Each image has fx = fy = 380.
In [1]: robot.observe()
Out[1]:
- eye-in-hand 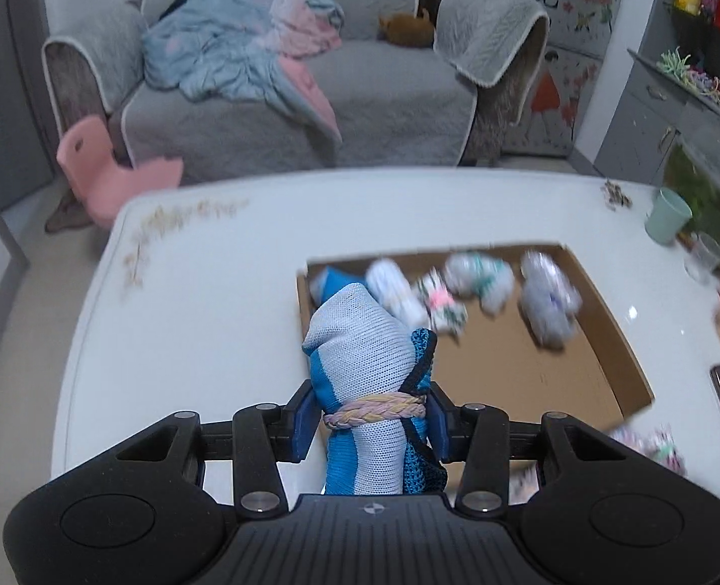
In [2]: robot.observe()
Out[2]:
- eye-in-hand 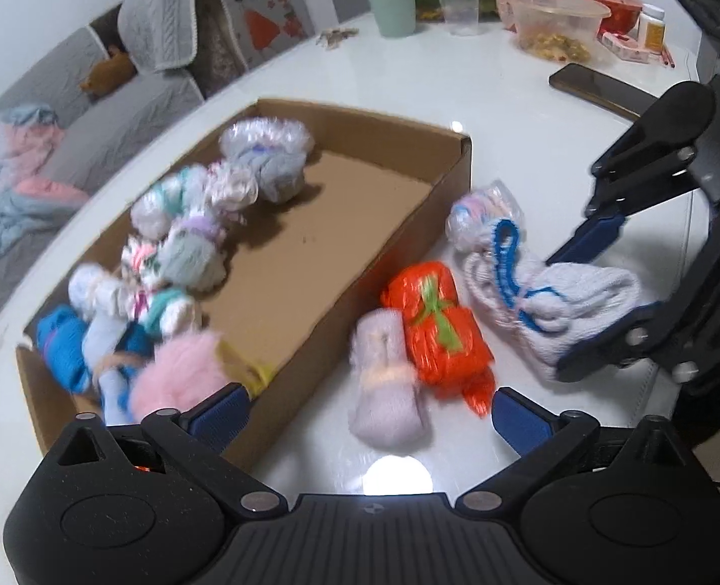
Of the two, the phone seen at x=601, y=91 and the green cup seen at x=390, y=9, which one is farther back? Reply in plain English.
The green cup is farther.
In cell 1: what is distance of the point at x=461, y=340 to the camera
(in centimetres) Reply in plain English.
Approximately 35.0 centimetres.
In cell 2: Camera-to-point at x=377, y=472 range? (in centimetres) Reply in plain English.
15.5 centimetres from the camera.
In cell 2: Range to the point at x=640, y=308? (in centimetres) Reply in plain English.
Its depth is about 10.5 centimetres.
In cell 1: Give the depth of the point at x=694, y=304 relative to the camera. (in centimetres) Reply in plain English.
I'd say 40.6 centimetres.
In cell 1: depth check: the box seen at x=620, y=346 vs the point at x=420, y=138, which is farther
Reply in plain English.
The point at x=420, y=138 is further away.
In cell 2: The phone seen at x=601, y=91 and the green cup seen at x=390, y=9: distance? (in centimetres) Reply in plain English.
Somewhere around 30.8 centimetres.
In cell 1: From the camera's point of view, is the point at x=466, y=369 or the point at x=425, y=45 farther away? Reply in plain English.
Looks like the point at x=425, y=45.
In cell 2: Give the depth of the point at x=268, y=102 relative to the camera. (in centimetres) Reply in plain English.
28.8 centimetres, roughly.
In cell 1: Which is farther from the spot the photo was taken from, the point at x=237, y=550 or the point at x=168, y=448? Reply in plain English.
The point at x=168, y=448 is more distant.
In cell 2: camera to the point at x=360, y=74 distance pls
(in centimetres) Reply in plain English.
Depth: 38.9 centimetres.
